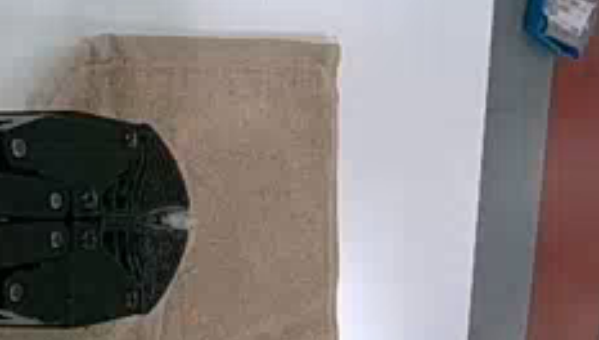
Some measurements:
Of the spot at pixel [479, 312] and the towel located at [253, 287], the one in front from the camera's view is the towel located at [253, 287].
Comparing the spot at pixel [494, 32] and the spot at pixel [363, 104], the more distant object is the spot at pixel [494, 32].
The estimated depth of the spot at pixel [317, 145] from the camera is 0.40 meters.
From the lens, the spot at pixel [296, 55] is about 0.38 meters away.
